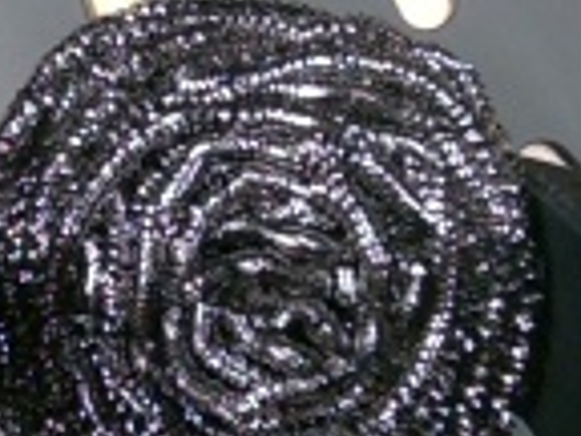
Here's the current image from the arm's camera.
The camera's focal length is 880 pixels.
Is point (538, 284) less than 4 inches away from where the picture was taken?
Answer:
yep
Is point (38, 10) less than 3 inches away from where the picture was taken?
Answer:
nope
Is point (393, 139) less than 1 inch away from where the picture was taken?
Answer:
nope
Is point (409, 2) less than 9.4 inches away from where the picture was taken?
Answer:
yep
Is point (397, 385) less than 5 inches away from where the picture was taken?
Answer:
yep
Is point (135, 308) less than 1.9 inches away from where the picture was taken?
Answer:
nope
